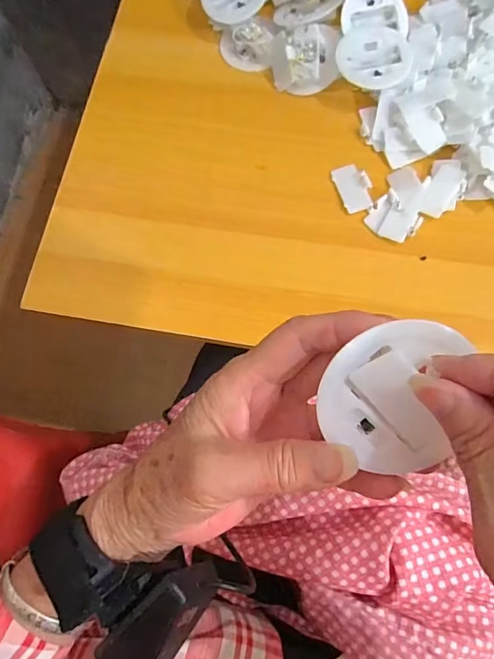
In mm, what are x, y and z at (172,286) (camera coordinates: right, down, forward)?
(-64, -37, 399)

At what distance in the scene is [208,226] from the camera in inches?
16.43

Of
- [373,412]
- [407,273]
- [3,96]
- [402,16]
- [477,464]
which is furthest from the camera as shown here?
[3,96]

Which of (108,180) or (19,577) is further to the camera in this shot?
(108,180)

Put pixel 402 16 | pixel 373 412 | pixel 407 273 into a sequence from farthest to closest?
pixel 402 16 → pixel 407 273 → pixel 373 412

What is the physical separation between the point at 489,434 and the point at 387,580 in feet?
0.622

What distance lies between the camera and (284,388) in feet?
0.708

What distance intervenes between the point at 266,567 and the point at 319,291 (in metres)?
0.218

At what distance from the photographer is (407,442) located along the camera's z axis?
0.193 meters

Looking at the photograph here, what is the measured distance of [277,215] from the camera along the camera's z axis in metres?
0.413

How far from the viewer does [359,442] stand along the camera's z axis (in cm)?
19.2

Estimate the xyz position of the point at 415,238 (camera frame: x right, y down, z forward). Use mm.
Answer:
(143, -77, 392)

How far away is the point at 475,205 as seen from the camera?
0.398 m

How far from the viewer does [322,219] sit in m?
0.407

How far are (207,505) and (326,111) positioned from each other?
38.4 centimetres

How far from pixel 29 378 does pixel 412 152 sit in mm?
833

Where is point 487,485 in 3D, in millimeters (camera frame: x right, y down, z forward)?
(79, 51, 151)

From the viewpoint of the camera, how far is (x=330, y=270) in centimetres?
39.7

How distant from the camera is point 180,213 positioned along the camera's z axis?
0.422 metres

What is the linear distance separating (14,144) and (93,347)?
18.62 inches

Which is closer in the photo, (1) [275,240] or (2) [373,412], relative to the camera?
(2) [373,412]

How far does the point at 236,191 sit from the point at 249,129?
0.218 ft

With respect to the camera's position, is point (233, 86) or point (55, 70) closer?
point (233, 86)
